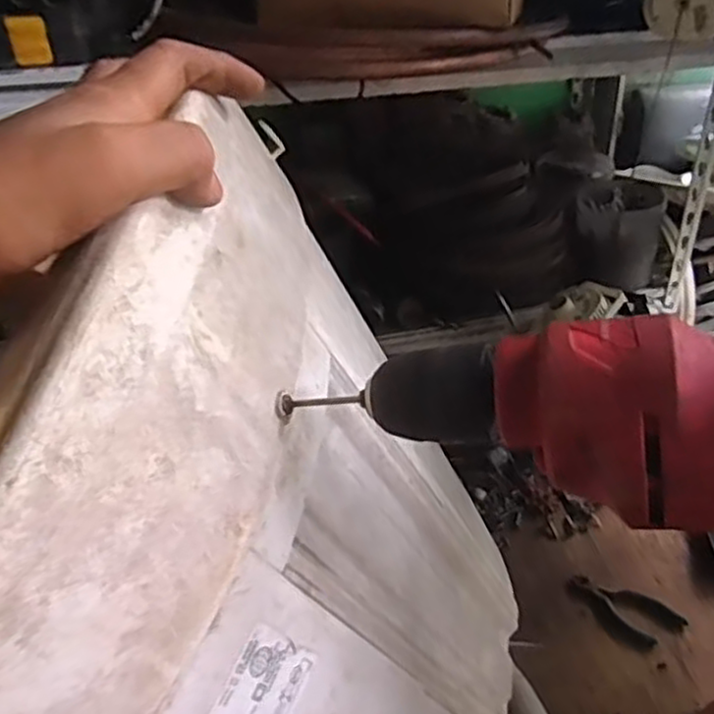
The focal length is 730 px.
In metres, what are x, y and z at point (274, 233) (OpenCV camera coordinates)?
(-0.035, -0.053, 0.333)

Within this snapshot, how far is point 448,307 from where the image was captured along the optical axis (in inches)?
42.80

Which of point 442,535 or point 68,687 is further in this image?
point 442,535

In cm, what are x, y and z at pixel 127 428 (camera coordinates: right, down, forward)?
(-6.9, 2.3, 22.8)

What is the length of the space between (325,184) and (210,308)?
801 mm

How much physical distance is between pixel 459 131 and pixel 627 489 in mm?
1136

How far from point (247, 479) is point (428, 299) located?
2.736 ft

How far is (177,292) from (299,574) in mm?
137

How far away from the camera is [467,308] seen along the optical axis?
108.1cm

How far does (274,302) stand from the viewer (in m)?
0.316

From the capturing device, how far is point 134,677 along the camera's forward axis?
9.34 inches

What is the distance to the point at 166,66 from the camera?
0.940 ft

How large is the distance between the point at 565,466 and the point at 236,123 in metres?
0.208

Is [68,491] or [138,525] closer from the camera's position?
[68,491]

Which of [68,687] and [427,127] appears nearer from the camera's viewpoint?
[68,687]

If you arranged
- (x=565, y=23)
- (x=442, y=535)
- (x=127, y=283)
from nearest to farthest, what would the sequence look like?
(x=127, y=283), (x=442, y=535), (x=565, y=23)

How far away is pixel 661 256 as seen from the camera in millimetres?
1213

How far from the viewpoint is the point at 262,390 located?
29.6 cm

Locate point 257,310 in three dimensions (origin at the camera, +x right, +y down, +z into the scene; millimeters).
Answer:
(-39, -18, 300)

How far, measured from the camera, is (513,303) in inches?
42.35

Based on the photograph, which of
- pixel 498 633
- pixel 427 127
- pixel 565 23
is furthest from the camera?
pixel 427 127

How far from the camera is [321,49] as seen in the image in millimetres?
788

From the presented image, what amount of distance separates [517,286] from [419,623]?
71.1 cm
